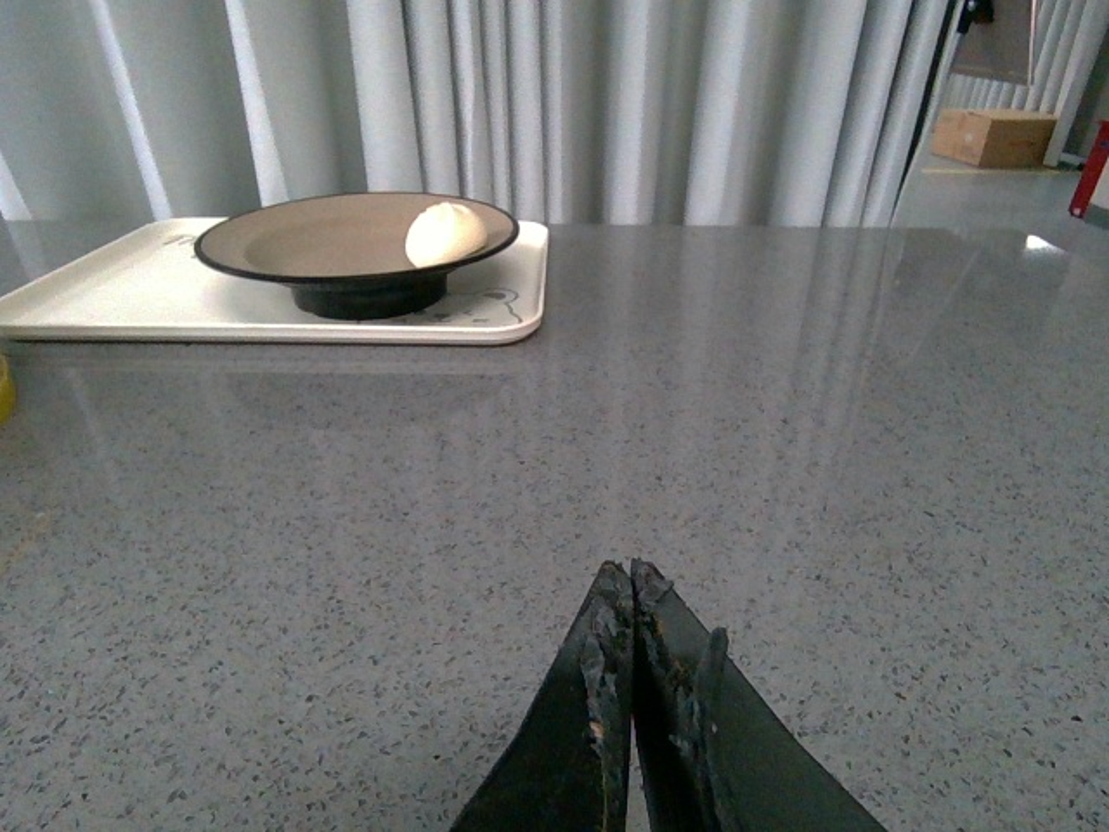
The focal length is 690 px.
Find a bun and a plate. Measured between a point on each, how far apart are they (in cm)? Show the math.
Bun: at (446, 234), depth: about 46.5 cm
Plate: at (312, 238), depth: about 56.1 cm
Offset across the image: about 12.7 cm
Depth offset = 56.1 - 46.5 = 9.6 cm
Total distance = sqrt(offset across the image^2 + depth offset^2) = sqrt(12.7^2 + 9.6^2) = 15.9 cm
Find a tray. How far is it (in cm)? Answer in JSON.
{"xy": [123, 293], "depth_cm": 52.2}
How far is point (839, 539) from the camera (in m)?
0.284
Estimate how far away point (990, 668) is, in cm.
22.7
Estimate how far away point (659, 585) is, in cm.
9.3
